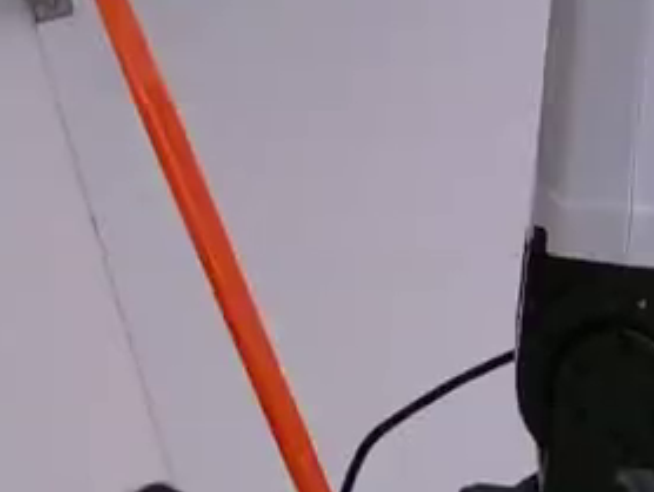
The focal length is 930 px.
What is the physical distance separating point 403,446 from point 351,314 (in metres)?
0.14

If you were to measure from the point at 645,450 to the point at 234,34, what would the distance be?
61.8cm

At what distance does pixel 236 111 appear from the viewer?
82.1cm

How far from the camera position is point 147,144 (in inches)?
33.05

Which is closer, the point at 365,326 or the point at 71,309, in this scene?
the point at 71,309

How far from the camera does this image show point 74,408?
762mm

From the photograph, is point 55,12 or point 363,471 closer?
point 55,12

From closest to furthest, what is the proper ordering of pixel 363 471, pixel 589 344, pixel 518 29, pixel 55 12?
pixel 589 344
pixel 518 29
pixel 55 12
pixel 363 471

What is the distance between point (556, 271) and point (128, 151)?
0.63 meters

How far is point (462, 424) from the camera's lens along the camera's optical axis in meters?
0.86

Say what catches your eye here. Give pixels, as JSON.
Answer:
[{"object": "tie", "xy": [208, 253]}]

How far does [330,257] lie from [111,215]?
0.20m

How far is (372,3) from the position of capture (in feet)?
2.56

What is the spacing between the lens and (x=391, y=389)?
0.86 metres

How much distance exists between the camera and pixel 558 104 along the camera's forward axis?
0.885 ft

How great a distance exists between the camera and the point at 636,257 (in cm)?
26.3

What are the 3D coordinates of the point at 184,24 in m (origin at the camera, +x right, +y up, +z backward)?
(-0.124, 0.194, -0.810)

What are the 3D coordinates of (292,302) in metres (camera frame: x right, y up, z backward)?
(-0.030, -0.051, -0.854)
